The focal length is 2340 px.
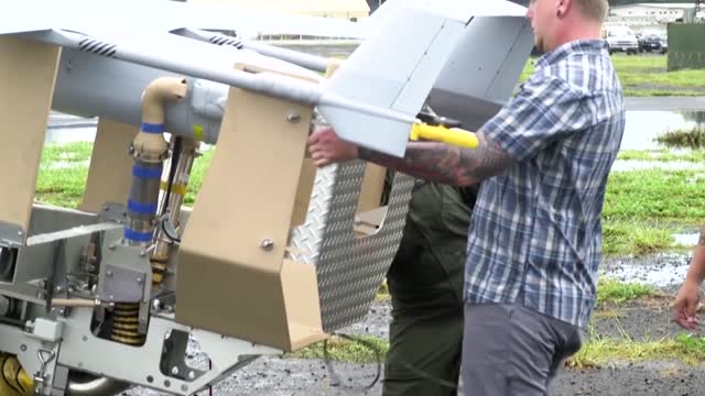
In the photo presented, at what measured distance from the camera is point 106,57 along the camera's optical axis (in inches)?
314

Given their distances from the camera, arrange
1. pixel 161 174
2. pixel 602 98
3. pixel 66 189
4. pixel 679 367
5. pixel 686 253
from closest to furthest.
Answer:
pixel 602 98 → pixel 161 174 → pixel 679 367 → pixel 686 253 → pixel 66 189

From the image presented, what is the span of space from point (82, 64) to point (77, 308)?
2.84 ft

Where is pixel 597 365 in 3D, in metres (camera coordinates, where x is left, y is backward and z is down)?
(-1.25, -11.98, 0.86)

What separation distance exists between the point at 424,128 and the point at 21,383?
2700 millimetres

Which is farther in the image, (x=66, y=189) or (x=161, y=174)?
(x=66, y=189)

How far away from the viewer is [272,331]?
286 inches

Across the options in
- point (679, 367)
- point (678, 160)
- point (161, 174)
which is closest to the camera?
point (161, 174)

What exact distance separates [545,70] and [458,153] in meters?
0.38

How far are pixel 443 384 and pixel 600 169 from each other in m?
3.08

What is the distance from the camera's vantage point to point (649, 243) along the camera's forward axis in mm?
16979

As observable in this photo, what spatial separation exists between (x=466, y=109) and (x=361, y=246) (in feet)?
3.22

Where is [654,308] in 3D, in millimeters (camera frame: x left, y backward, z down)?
(-1806, -13971, 661)

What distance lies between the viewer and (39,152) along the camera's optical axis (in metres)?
7.66

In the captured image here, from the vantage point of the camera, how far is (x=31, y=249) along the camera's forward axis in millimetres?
8292

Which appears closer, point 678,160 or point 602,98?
point 602,98

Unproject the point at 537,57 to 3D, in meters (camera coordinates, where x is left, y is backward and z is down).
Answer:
(-0.57, -7.26, -0.44)

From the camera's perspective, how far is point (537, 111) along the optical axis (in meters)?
6.44

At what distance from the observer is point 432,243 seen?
30.8ft

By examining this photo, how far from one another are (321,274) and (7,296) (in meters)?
1.50

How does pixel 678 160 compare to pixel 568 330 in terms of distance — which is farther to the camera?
pixel 678 160

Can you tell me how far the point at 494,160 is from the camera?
646 centimetres

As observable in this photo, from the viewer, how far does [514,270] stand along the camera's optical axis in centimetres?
670
